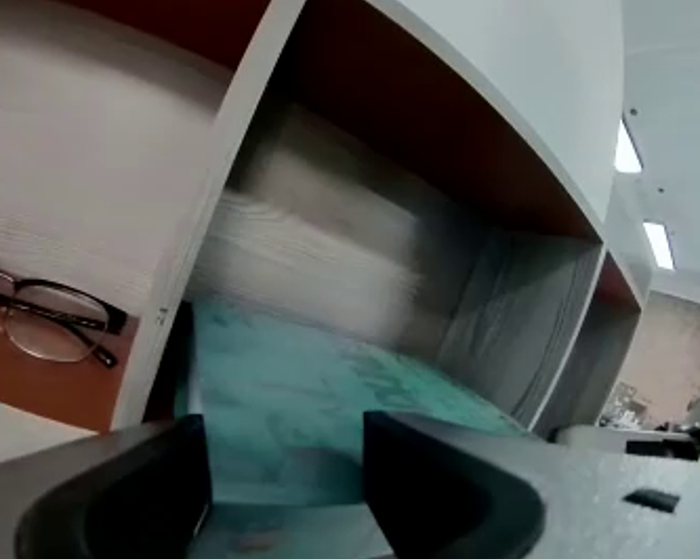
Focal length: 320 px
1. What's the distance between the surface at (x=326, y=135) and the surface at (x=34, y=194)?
224mm
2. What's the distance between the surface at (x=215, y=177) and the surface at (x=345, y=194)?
180mm
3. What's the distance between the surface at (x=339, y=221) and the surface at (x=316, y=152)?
61mm
